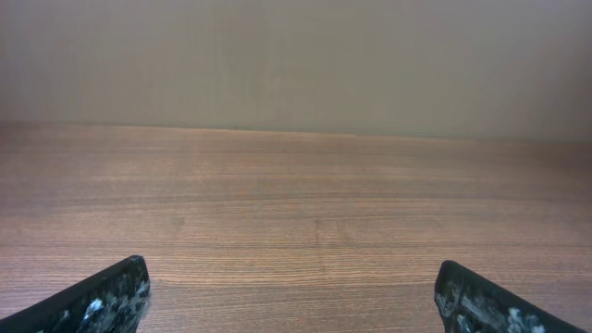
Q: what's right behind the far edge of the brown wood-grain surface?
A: a plain greyish wall
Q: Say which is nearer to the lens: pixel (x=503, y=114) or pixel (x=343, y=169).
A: Pixel (x=343, y=169).
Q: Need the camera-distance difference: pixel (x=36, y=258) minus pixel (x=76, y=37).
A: -215 millimetres.
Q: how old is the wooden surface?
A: can't tell its age from a photo.
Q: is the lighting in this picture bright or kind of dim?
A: it's kind of dim, with the corners looking darker.
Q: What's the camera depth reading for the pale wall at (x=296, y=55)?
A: 570 millimetres.
